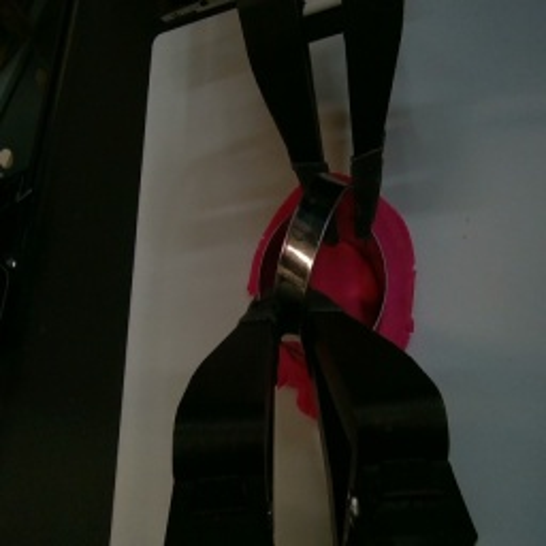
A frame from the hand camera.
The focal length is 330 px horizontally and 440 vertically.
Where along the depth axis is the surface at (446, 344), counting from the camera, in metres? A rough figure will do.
0.16 meters.

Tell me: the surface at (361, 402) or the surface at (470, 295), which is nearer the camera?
The surface at (361, 402).

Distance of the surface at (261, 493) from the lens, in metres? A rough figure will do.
0.07 meters.

